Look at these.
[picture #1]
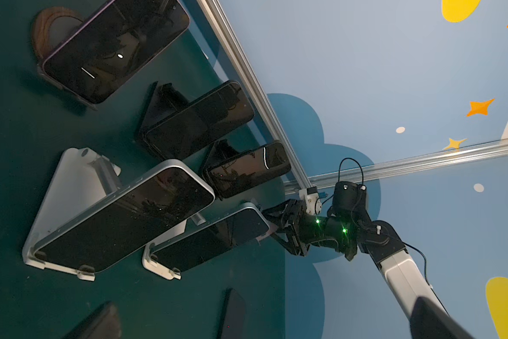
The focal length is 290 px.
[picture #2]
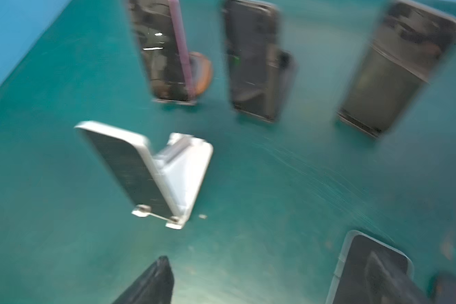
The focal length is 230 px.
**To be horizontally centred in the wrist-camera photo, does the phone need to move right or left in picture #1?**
right

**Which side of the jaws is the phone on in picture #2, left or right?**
left

